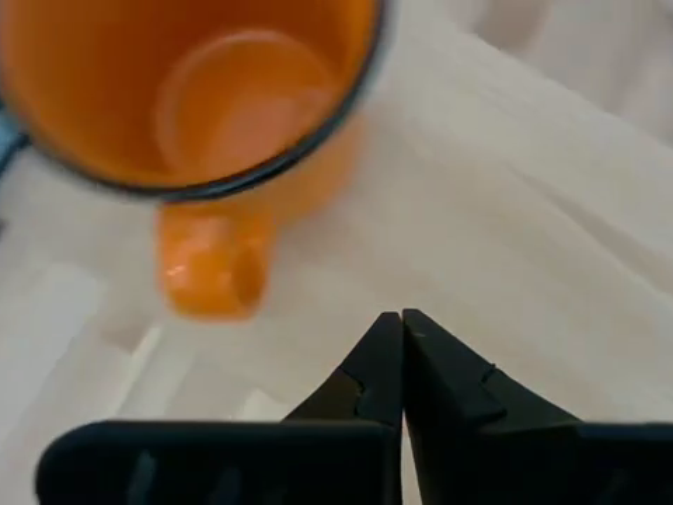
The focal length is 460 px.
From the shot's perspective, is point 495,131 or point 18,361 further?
point 18,361

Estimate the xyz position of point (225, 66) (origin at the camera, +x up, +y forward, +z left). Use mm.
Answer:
(85, 210, 51)

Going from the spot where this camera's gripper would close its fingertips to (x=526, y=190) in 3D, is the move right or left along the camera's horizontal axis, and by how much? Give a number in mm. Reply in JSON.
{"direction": "right", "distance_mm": 74}

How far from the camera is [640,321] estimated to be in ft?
0.656

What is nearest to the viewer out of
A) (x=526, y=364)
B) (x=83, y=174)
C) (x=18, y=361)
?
(x=83, y=174)

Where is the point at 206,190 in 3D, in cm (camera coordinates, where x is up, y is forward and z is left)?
(1.5, 11.1, 3.1)

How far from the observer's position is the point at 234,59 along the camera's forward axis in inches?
8.29

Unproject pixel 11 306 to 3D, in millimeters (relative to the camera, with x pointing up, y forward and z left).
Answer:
(-38, 318, 226)

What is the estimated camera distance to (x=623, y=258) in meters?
0.205

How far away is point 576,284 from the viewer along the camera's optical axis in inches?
8.03

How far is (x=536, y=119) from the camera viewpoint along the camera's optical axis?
20.8cm

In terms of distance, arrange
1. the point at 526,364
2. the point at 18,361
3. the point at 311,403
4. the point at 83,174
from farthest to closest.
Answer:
the point at 18,361 > the point at 526,364 > the point at 83,174 > the point at 311,403

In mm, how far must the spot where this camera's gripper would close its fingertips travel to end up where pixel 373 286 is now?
97

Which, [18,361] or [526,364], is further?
[18,361]

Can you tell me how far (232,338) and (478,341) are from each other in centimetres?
11.1

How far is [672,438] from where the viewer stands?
33 mm

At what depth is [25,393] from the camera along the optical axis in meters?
0.308

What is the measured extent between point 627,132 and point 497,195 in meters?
0.071

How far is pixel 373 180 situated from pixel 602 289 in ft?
0.381

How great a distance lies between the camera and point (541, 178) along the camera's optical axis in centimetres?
20.6

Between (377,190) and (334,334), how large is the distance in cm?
6.9

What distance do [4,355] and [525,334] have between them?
335 millimetres

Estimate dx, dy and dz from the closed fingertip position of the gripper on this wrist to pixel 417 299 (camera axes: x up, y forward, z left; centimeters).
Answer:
(-0.1, 9.5, -2.4)

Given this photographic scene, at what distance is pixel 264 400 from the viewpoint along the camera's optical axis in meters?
0.201

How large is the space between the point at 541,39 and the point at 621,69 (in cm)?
7.0

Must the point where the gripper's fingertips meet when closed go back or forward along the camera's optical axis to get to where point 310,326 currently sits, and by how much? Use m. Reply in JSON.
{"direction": "forward", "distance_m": 0.095}
